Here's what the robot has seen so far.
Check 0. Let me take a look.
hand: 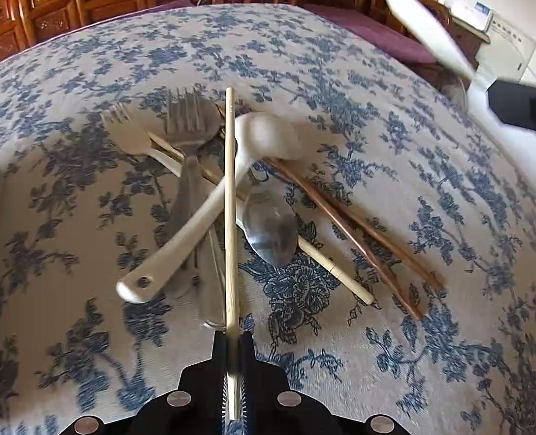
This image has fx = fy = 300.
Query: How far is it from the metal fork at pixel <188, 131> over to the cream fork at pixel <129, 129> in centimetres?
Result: Approximately 5.3 cm
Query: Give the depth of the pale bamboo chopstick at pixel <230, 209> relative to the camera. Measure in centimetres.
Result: Approximately 14.8 cm
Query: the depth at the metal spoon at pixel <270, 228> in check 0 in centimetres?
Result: Approximately 15.9 cm
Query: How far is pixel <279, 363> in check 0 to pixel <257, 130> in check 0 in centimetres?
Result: Approximately 13.4 cm
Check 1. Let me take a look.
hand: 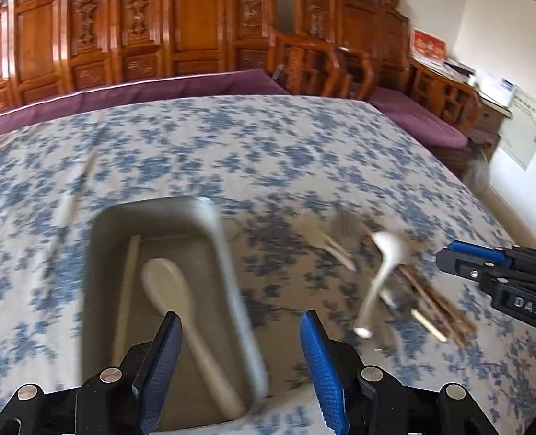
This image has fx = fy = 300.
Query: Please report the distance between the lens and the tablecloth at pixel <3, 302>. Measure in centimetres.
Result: Approximately 20.8 cm
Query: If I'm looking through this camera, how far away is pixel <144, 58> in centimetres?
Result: Approximately 102.9 cm
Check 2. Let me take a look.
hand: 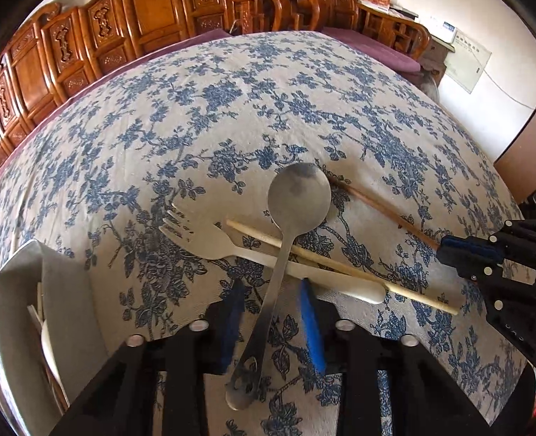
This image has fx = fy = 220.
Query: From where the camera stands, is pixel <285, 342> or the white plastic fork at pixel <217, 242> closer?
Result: Pixel <285, 342>
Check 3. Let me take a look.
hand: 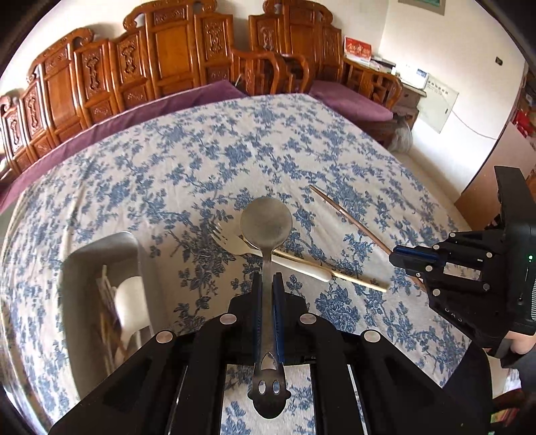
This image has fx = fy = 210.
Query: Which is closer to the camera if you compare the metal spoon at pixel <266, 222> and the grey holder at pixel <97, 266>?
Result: The metal spoon
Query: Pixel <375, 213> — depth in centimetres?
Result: Approximately 30.2 cm
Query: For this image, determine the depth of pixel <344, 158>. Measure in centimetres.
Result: Approximately 38.2 cm
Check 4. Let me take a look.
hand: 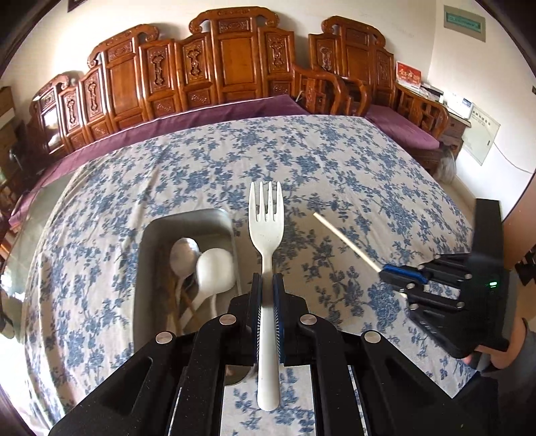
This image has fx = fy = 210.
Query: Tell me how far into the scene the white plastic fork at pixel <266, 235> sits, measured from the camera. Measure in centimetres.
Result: Approximately 16.9 cm
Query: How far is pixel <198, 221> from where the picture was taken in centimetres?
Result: Approximately 27.2 cm
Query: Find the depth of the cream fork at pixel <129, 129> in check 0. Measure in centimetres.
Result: Approximately 21.5 cm
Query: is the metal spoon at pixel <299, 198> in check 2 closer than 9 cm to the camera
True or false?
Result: False
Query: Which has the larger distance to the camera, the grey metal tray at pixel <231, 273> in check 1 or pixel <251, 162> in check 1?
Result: Pixel <251, 162> in check 1
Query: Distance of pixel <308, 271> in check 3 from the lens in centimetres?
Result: Approximately 23.2 cm
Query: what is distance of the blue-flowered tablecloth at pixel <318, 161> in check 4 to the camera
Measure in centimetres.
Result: Approximately 42.8 cm
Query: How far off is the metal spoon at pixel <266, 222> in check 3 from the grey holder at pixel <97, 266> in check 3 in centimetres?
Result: Approximately 23.4 cm
